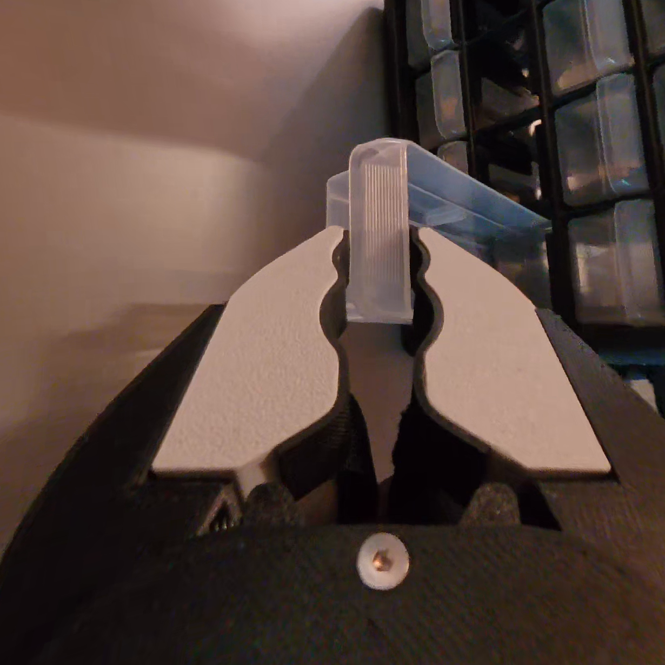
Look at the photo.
[request] How much distance separates the camera from point column 314, row 403? [centimeters] Round it.
[reply] From where the picture was taken, point column 314, row 403 is about 8 cm away.
[request] Give an estimate of the distance between the pale table at column 88, row 24 and point column 185, row 430. [centimeters] Round it.
[reply] The pale table at column 88, row 24 and point column 185, row 430 are 20 cm apart.
[request] Which is nearer in depth, point column 152, row 38 or point column 185, row 430?
[reply] Of point column 152, row 38 and point column 185, row 430, the one in front from the camera's view is point column 185, row 430.
